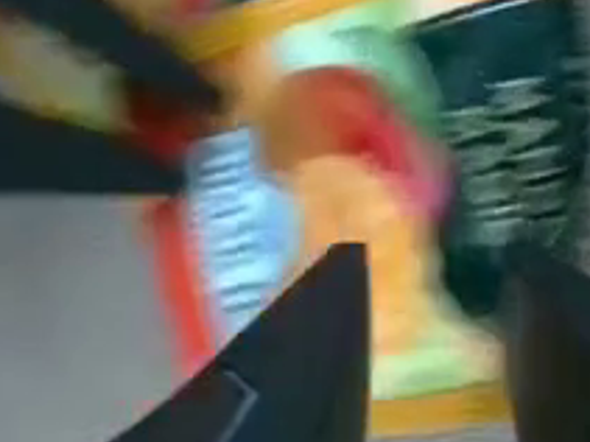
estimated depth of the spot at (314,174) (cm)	13.1
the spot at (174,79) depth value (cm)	13.5
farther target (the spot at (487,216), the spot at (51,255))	spot at (51,255)
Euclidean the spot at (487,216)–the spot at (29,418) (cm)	9.6
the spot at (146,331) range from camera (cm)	15.3
